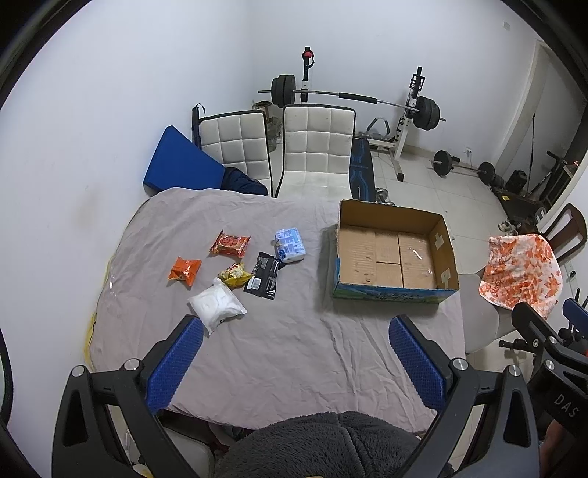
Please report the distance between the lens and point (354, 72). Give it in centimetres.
approx. 159.5 centimeters
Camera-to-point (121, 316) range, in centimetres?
approx. 52.4 centimeters
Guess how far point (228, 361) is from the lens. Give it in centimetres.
approx. 49.1 centimeters
